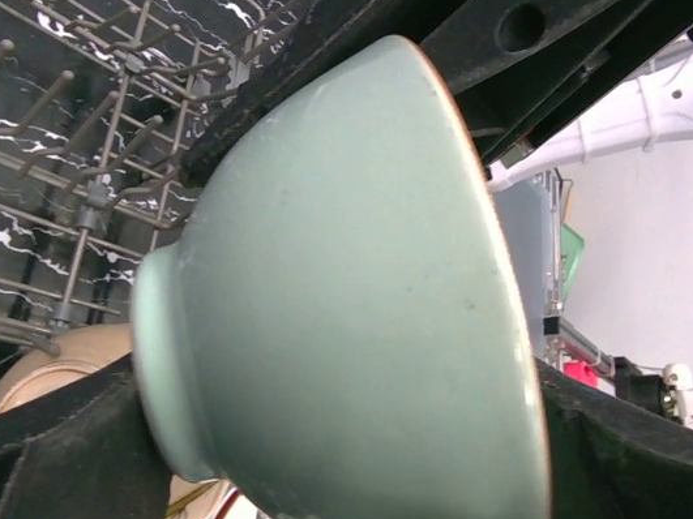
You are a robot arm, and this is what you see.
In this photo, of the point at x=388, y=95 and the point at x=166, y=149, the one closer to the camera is the point at x=388, y=95.
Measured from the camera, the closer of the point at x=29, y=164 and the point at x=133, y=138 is the point at x=29, y=164.
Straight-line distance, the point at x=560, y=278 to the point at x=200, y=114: 0.762 m.
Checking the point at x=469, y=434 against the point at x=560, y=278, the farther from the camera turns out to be the point at x=560, y=278.
